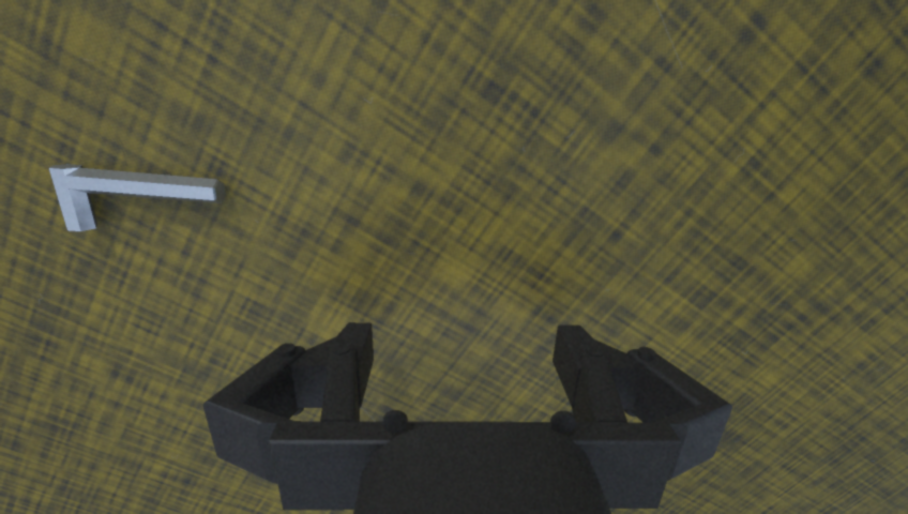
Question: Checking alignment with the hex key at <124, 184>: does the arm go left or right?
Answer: left

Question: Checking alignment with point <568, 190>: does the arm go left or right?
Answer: right

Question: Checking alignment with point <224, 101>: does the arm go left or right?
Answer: left

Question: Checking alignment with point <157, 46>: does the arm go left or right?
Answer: left

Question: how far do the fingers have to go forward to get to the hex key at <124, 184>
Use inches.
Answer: 0.3 in

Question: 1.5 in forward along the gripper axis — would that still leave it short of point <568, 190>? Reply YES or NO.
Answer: NO

